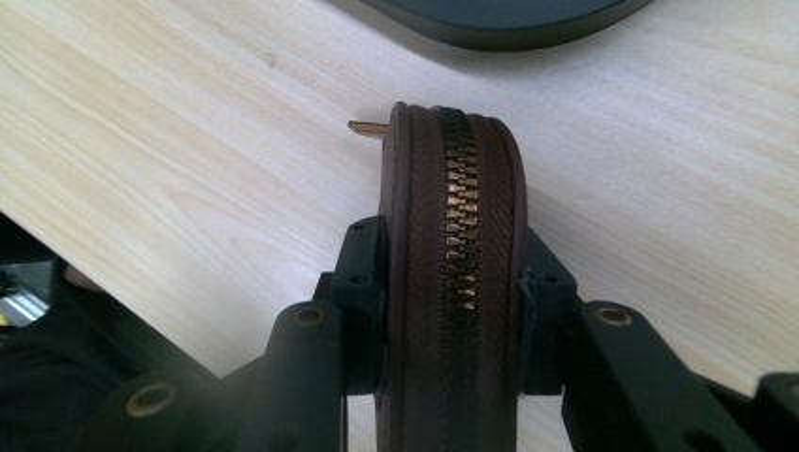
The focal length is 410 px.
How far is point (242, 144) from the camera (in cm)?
18.2
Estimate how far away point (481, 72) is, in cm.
14.8
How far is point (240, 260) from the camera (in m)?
0.192
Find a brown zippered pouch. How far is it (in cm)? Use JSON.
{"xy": [453, 200], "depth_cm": 8.1}
